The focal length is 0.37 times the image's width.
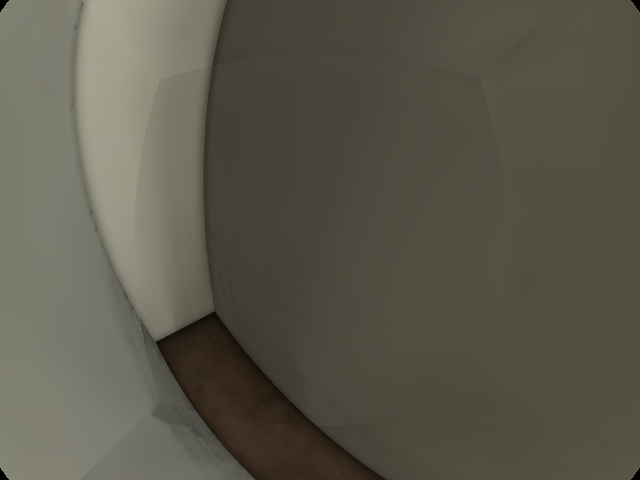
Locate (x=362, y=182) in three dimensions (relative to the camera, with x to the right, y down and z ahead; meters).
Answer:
(0.025, -0.034, 0.135)

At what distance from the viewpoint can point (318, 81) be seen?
128 millimetres

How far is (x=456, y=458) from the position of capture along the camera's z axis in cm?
14.6

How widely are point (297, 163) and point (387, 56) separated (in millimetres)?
97

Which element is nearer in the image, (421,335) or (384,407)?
(421,335)

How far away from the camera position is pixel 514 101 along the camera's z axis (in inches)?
2.56

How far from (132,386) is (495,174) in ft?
0.73

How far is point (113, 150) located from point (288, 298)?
25.4cm

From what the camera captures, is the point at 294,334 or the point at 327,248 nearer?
the point at 327,248

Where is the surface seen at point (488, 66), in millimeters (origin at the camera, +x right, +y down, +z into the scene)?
(75, -77, 66)

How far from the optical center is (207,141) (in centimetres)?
25.4

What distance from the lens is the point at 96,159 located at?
161mm

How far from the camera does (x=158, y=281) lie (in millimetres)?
323

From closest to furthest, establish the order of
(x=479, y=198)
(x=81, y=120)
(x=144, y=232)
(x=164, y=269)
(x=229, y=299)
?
(x=479, y=198) < (x=81, y=120) < (x=144, y=232) < (x=164, y=269) < (x=229, y=299)

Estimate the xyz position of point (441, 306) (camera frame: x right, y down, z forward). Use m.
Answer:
(0.072, 0.040, 0.124)

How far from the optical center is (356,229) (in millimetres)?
150

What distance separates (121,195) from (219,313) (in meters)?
0.33

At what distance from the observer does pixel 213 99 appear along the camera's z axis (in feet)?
0.71

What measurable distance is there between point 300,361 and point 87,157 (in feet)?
1.14

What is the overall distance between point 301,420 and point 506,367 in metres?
0.39

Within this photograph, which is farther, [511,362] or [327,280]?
[327,280]

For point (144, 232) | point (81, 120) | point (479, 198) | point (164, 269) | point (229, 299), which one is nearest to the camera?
point (479, 198)

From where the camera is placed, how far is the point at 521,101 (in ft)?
0.21
